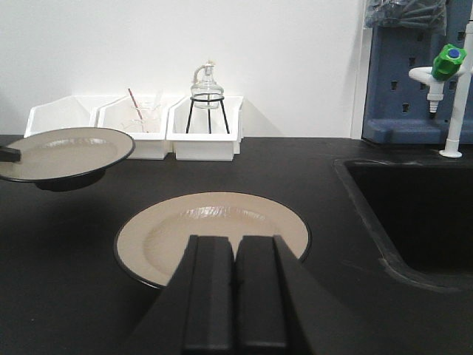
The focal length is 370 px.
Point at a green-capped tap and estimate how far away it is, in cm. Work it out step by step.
Position in the image: (447, 63)
Edge pixels: (438, 55), (458, 70)
Size in pixels = sqrt((458 - 438)^2 + (70 - 55)^2) = 25 px
Real size: about 4.1 cm
Distance = focal length * real size / size in pixels = 370 * 4.1 / 25 = 60.7 cm
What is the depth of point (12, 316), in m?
0.37
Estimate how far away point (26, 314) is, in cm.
37.1
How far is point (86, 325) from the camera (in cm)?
35.7
